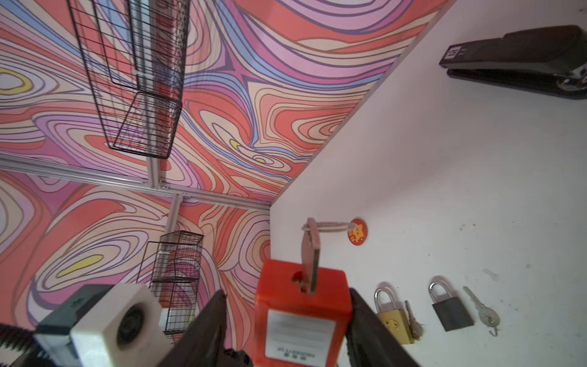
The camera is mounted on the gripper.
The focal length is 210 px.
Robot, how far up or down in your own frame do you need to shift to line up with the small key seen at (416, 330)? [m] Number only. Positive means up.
-0.213
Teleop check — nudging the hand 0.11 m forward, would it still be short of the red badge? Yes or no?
yes
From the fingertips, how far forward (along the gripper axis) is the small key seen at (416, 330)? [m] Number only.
0.105
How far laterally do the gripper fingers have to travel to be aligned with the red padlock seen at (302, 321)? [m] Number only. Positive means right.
0.009
